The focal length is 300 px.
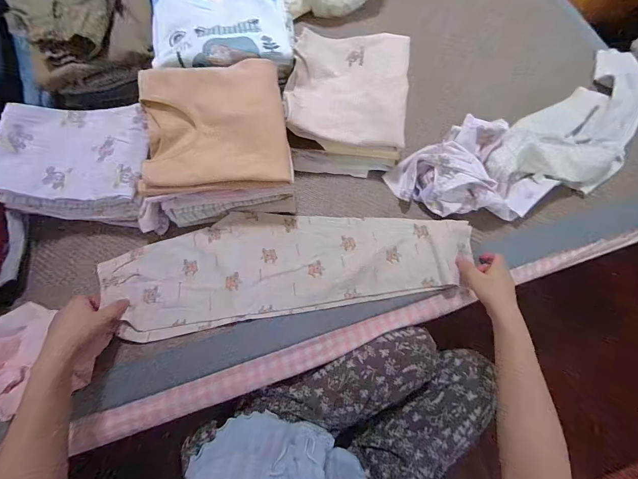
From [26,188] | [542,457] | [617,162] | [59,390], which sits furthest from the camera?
[617,162]

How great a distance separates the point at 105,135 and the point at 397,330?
60.4 cm

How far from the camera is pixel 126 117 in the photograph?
1.753ft

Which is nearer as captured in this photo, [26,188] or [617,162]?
[26,188]

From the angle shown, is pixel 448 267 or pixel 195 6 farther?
pixel 195 6

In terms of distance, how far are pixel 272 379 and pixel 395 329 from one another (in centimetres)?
22.4

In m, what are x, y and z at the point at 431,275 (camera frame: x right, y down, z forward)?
(0.200, 0.064, 0.536)

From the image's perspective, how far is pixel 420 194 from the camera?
577 mm

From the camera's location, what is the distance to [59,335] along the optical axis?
16.04 inches

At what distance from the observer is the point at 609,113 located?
0.624m

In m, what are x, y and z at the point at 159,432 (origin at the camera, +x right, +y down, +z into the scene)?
(-0.261, 0.315, 0.495)

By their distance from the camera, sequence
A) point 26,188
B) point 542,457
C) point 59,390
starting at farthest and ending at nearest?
1. point 26,188
2. point 59,390
3. point 542,457

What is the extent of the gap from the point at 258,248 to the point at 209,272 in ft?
0.309

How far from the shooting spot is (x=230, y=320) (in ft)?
1.663

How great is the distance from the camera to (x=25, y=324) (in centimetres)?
49.7

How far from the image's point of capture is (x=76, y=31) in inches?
21.23

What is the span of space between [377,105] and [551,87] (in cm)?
41.2

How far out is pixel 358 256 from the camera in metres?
0.539

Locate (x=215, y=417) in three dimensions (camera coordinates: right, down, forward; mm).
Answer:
(-179, 307, 523)

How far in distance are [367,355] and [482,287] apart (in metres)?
0.216

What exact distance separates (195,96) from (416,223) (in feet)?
1.460

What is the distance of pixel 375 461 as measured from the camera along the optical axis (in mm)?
516
